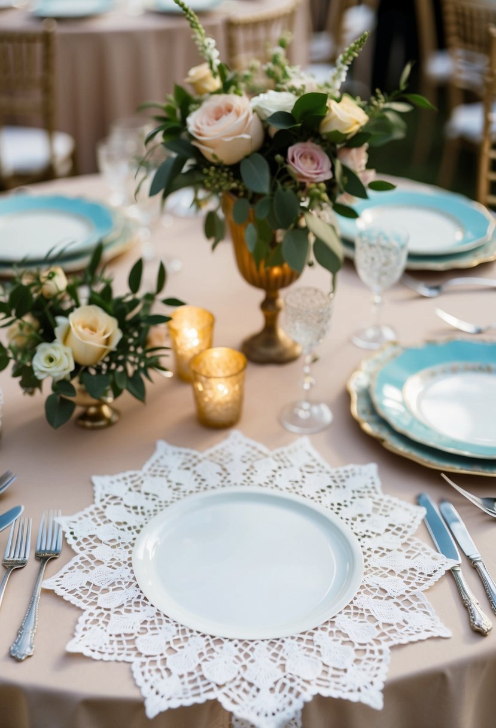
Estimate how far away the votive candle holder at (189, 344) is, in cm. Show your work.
Edge pixels: (192, 306), (185, 382)
Real size ≈ 13.0 cm
Apparent size = √((192 - 185)² + (382 - 306)²) = 76 px
Focal length ≈ 750 px
Distance from the camera = focal length · real size / apparent size = 750 · 13.0 / 76 = 128.3 cm
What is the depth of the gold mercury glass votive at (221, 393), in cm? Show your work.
Edge pixels: (218, 347), (218, 428)
Real size ≈ 12.5 cm
Apparent size = 428 - 347 = 81 px
Distance from the camera = focal length · real size / apparent size = 750 · 12.5 / 81 = 115.7 cm
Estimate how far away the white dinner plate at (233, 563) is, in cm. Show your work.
Edge pixels: (131, 563), (363, 563)
Real size ≈ 28.3 cm
Apparent size = 363 - 131 = 232 px
Distance from the camera = focal length · real size / apparent size = 750 · 28.3 / 232 = 91.5 cm
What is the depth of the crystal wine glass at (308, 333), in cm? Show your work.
Edge pixels: (306, 286), (306, 433)
Real size ≈ 22.9 cm
Apparent size = 433 - 286 = 147 px
Distance from the camera = focal length · real size / apparent size = 750 · 22.9 / 147 = 116.8 cm
